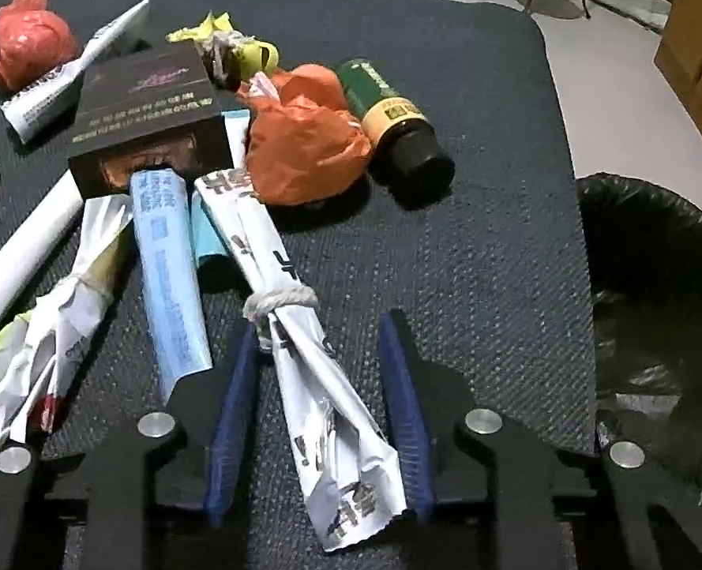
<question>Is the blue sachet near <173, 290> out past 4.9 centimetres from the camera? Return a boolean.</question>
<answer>True</answer>
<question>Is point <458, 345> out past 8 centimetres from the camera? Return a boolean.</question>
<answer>True</answer>
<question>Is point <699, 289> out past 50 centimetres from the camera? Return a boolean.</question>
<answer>False</answer>
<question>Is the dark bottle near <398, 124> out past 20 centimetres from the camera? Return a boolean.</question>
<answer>False</answer>
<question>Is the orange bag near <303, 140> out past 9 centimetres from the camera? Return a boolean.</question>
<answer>True</answer>
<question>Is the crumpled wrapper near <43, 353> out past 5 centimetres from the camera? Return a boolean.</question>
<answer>True</answer>
